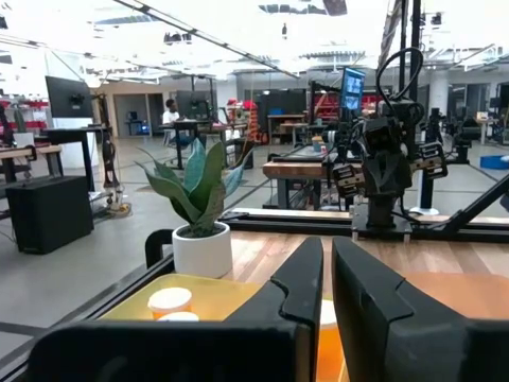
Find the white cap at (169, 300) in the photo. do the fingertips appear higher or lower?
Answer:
higher
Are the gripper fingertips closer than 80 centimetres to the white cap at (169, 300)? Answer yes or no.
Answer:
yes
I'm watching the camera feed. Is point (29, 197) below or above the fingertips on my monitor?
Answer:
above
